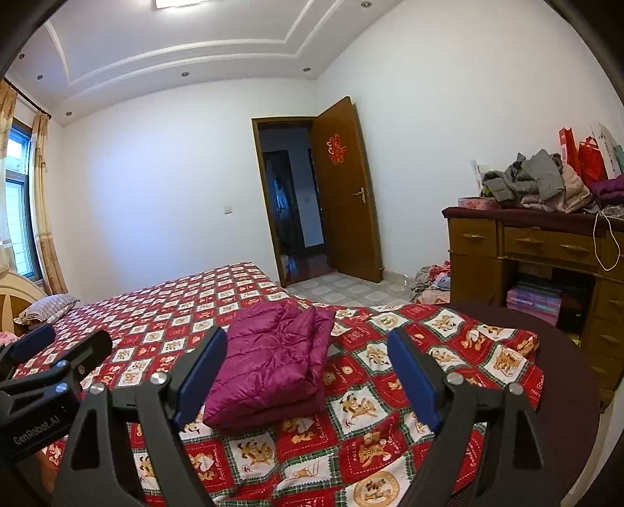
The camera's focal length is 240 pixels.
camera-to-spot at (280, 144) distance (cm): 416.7
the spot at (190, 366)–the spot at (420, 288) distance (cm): 193.5
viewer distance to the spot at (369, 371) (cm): 38.1
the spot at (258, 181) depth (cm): 256.1
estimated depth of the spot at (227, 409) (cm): 28.9
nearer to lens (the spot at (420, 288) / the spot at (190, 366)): spot at (190, 366)
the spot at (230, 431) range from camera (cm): 31.2
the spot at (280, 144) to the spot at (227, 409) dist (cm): 465.0
